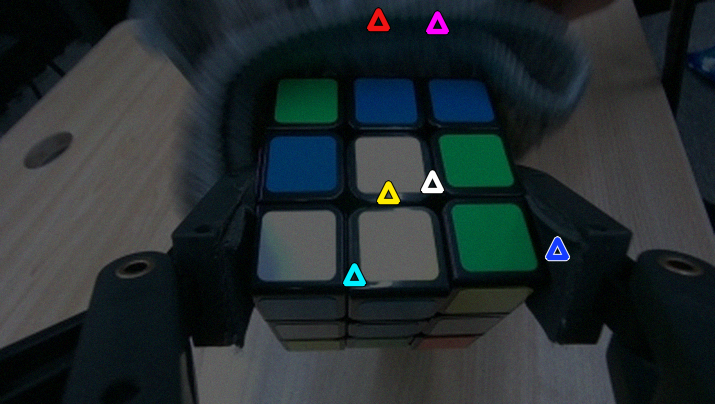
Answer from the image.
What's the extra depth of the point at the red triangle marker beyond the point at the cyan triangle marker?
2.9cm
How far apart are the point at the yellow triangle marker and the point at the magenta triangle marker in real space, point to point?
5.5cm
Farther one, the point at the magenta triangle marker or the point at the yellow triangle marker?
the point at the magenta triangle marker
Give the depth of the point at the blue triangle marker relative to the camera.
7.6cm
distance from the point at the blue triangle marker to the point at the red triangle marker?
7.5cm
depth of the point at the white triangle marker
9.0cm
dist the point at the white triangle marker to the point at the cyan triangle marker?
2.8cm
